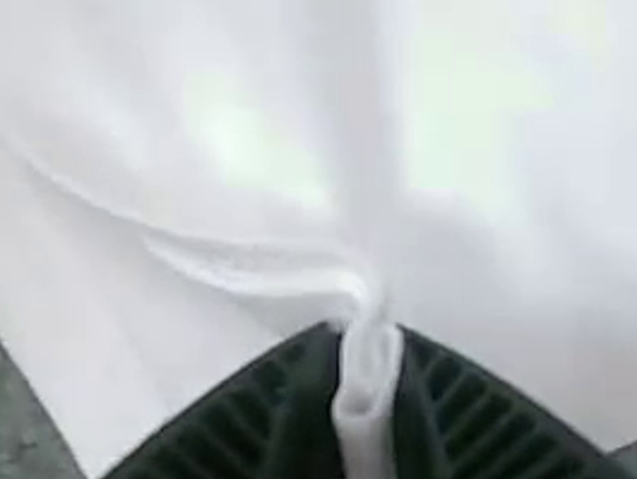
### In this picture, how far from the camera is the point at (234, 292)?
around 0.144 m

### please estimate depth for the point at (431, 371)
around 0.121 m

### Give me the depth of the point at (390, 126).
around 0.137 m

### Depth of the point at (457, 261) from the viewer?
around 0.141 m

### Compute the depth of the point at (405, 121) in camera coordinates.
around 0.137 m

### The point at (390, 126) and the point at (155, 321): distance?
around 0.041 m

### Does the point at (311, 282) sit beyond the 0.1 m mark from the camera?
yes

